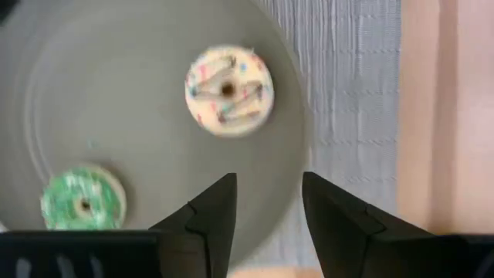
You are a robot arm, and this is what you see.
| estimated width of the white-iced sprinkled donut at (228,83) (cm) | 5 |
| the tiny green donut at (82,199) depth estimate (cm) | 15 |
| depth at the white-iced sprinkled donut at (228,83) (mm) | 136 |
